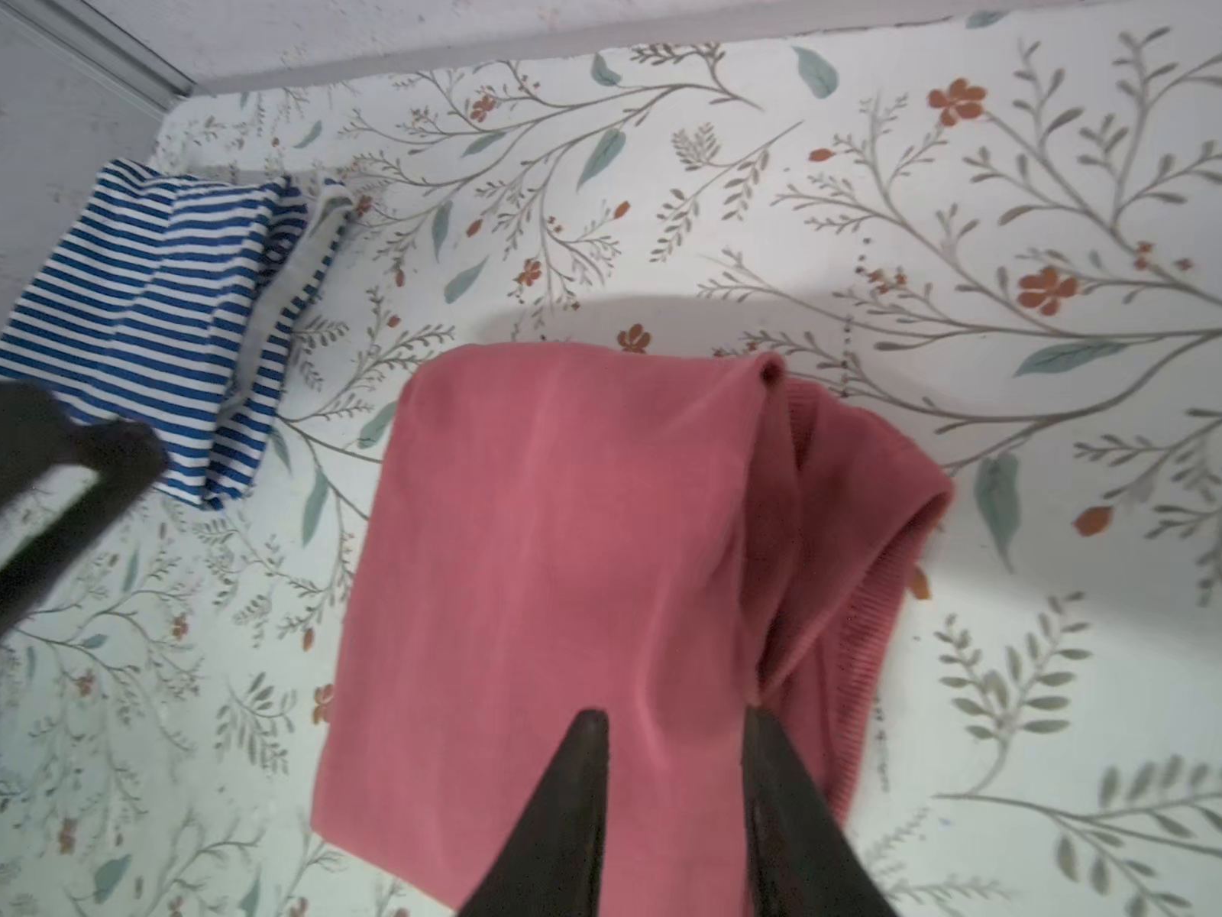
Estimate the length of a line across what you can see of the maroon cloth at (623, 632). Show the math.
True span ≈ 19.2 cm
Opposite edges: (359, 568), (872, 694)
Span in pixels = √((872 − 359)² + (694 − 568)²) = 528 px
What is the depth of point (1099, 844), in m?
0.14
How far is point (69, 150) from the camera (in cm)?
44.2
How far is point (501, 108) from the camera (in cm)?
28.2
